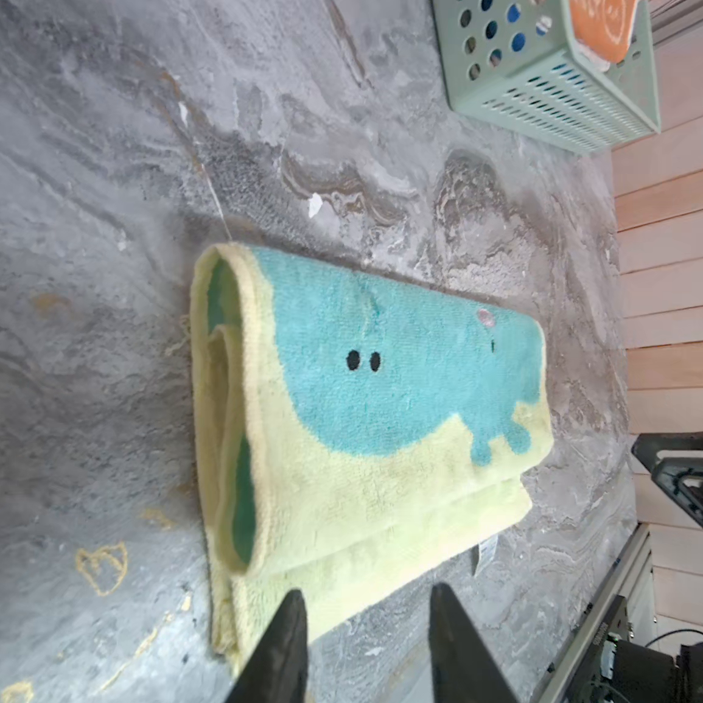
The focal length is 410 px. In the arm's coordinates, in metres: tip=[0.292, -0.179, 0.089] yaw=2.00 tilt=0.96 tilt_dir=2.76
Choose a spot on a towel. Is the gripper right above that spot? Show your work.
Towel: at (374, 416)
Going straight down, the gripper lands at: (247, 564)
Offset right in the picture ≈ 0.062 m
Offset up in the picture ≈ 0.045 m
Picture right, in the arm's axes = (cos(yaw), sin(yaw)) = (cos(2.00), sin(2.00)) = (-0.416, 0.909)
Picture up, in the arm's axes = (-sin(yaw), cos(yaw)) = (-0.909, -0.416)
Move = offset right · picture right + offset up · picture up = 0.062 · (-0.416, 0.909) + 0.045 · (-0.909, -0.416) = (-0.067, 0.038) m
Target = tip + move = (0.292, -0.179) + (-0.067, 0.038) = (0.225, -0.141) m
Distance to move = √((-0.067)² + 0.038²) = 0.077 m
Lined up (within 0.02 m)? 0.077 ≥ 0.02, so no
